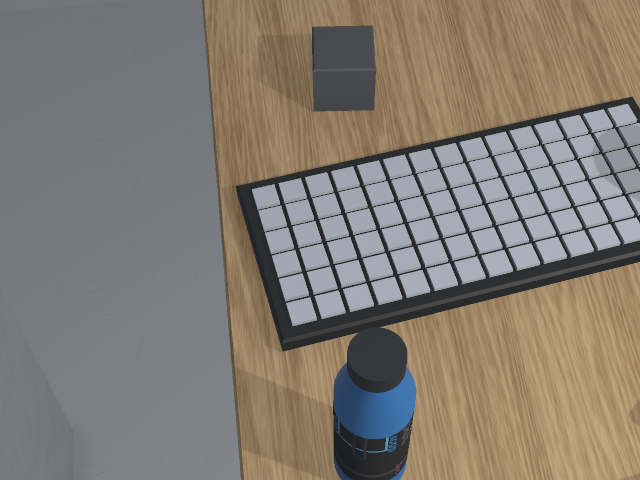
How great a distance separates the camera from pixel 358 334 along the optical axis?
1.694ft

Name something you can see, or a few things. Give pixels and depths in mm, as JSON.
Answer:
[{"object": "bottle", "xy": [373, 408], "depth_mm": 523}, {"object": "keyboard", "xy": [447, 222], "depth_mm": 696}]

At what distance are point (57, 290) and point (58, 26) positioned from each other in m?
0.644

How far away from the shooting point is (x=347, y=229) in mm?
698

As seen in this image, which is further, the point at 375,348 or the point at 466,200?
the point at 466,200

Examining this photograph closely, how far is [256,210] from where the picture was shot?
70.8 cm

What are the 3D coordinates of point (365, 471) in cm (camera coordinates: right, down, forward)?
(2.6, 13.0, 58.0)

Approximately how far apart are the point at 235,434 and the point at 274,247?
98.2 cm

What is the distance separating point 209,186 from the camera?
6.203 feet

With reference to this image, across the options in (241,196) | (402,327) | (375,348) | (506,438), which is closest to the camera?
(375,348)

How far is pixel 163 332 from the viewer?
5.644 feet

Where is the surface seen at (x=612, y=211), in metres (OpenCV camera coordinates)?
(0.198, -0.019, 0.700)

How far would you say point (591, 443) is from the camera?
62.4 centimetres

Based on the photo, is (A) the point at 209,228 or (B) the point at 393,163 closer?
(B) the point at 393,163

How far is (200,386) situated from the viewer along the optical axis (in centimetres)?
166.3

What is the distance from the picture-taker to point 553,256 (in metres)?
0.680

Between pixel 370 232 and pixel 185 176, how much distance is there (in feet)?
4.099

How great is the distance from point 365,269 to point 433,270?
0.044 metres
